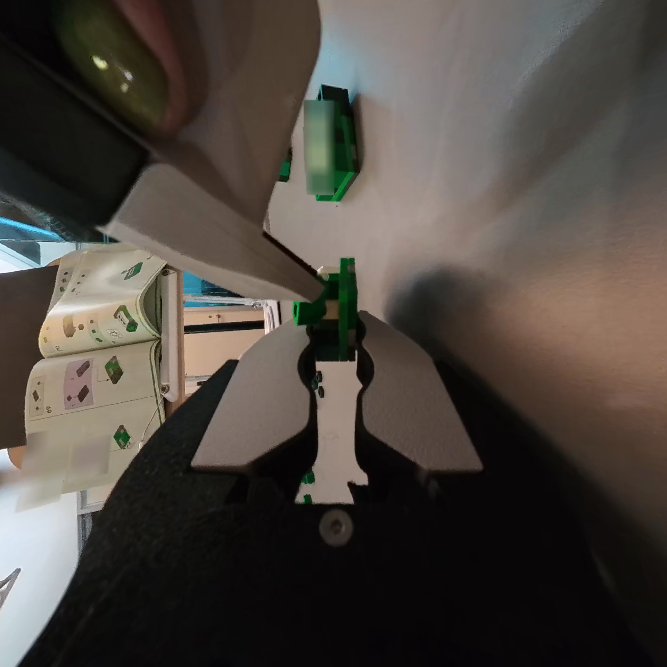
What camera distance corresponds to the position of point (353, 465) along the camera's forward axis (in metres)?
0.20

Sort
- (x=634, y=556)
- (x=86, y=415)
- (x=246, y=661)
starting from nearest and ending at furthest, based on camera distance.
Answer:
1. (x=246, y=661)
2. (x=634, y=556)
3. (x=86, y=415)

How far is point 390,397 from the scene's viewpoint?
8.1 centimetres

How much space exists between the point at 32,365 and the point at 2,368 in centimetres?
4.3

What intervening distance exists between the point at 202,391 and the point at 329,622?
0.06 meters

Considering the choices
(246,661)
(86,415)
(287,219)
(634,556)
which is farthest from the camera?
(86,415)

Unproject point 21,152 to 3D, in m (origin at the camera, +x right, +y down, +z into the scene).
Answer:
(-0.041, -0.024, 0.037)

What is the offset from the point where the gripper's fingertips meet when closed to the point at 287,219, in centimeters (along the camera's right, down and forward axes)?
(-5.6, -13.0, 19.5)

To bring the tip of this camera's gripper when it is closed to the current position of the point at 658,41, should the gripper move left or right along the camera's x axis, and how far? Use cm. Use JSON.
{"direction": "right", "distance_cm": 5.6}

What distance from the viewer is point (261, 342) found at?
0.10 meters

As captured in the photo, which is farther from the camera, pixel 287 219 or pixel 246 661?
pixel 287 219

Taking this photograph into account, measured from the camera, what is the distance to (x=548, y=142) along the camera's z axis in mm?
67

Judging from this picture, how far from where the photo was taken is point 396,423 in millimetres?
73

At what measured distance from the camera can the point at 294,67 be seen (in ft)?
0.18

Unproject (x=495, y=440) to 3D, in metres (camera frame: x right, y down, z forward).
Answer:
(0.040, 0.027, 0.069)

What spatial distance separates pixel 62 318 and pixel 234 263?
511mm

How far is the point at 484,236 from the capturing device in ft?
0.28

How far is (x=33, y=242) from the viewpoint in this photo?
108.26 inches

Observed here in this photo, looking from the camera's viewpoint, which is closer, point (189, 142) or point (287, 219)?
point (189, 142)

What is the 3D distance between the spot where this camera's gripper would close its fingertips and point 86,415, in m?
0.43

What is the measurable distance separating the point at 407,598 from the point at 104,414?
477 millimetres

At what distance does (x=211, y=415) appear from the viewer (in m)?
0.07

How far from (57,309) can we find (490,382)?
1.879 feet

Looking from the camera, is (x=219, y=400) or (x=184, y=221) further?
(x=219, y=400)

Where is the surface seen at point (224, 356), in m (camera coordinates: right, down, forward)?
(-1.444, 0.302, 3.711)

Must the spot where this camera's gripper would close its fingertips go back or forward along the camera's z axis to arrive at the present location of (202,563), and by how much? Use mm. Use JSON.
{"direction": "back", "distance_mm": 99}

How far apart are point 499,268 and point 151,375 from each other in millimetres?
442
